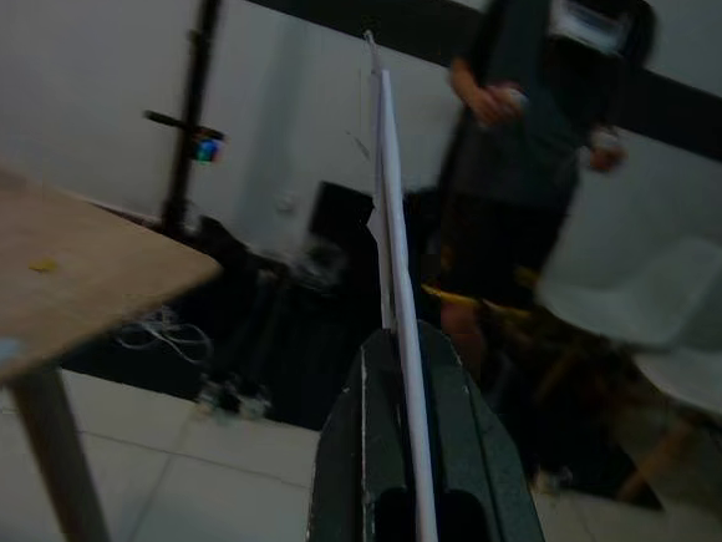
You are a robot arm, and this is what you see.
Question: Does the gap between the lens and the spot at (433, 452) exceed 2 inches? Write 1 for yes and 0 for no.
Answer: 1

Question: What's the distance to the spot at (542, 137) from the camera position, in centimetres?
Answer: Close to 114.8 centimetres.

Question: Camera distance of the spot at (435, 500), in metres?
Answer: The camera is 0.067 metres from the spot at (435, 500).

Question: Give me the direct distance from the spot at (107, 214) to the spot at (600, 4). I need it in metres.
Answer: They're about 1.154 metres apart.

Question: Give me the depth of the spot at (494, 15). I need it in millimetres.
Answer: Maybe 1193 millimetres.

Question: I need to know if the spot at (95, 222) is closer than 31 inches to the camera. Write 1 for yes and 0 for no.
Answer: 1

